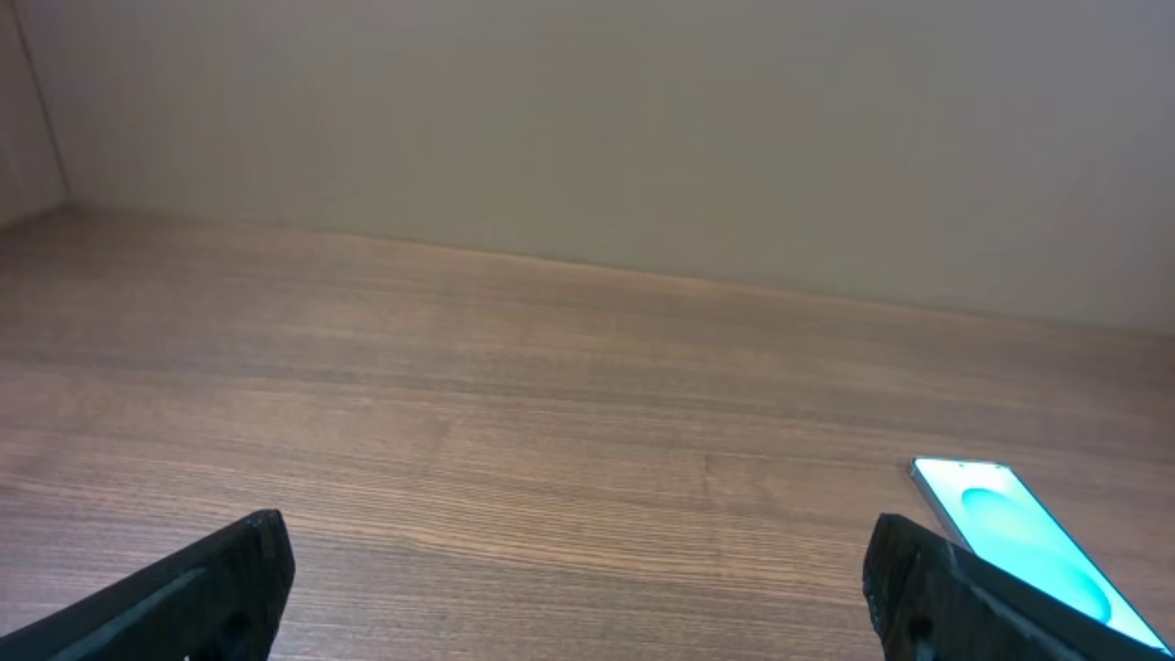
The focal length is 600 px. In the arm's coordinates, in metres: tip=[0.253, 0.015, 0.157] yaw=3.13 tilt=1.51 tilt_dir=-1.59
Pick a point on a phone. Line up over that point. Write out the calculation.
Phone: at (994, 515)
Going straight down, the gripper lands: below the picture
Gap right in the picture: about 0.264 m
Gap up in the picture: about 0.187 m
Picture right, in the arm's axes = (cos(yaw), sin(yaw)) = (cos(3.13), sin(3.13)) = (-1.000, 0.012)
Picture up, in the arm's axes = (-sin(yaw), cos(yaw)) = (-0.012, -1.000)
Move = gap right * picture right + gap up * picture up = 0.264 * (-1.000, 0.012) + 0.187 * (-0.012, -1.000) = (-0.266, -0.184) m
Goal = tip + move = (0.253, 0.015) + (-0.266, -0.184) = (-0.013, -0.169) m
Distance to move = sqrt((-0.266)^2 + (-0.184)^2) = 0.323 m
Lined up already (within 0.02 m)? 0.323 >= 0.02, so no
